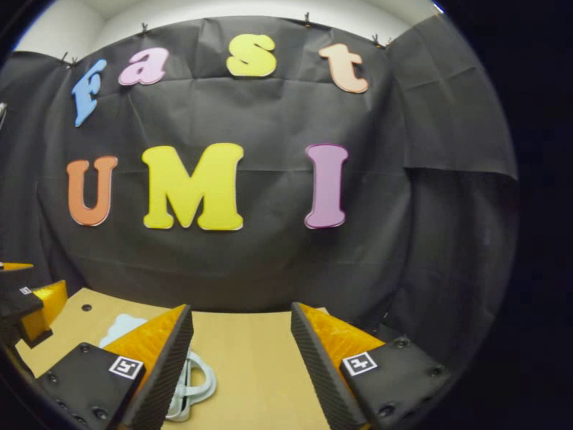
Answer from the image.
| the spot at pixel (322, 110) camera distance | 79 cm. |
| the spot at pixel (368, 200) camera distance | 89 cm. |
| the spot at pixel (202, 248) camera distance | 76 cm. |
| the spot at pixel (244, 188) camera distance | 76 cm. |
